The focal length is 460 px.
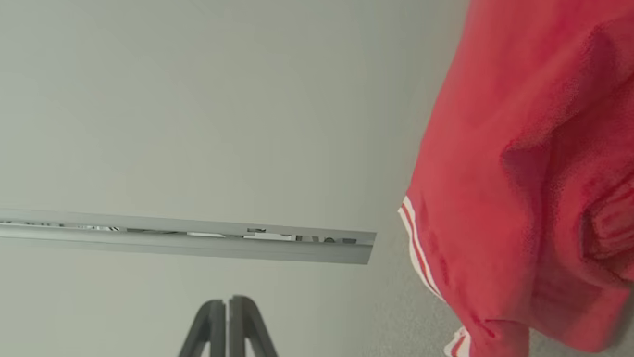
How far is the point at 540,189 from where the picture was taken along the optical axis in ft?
0.656

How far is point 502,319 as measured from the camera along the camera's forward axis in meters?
0.207

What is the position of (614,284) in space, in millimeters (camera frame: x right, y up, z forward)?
(116, -43, 198)

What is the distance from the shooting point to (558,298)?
212mm

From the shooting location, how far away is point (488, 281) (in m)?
0.214

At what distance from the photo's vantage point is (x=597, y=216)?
0.190 m

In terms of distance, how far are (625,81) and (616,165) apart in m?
0.029

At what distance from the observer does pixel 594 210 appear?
0.626ft

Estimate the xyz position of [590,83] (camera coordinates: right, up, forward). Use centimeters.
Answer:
(9.3, 3.1, 18.6)

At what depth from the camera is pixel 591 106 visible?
7.68 inches

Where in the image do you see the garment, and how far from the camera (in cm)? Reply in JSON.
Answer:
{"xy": [613, 133], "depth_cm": 19.2}

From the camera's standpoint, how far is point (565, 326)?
0.213 meters
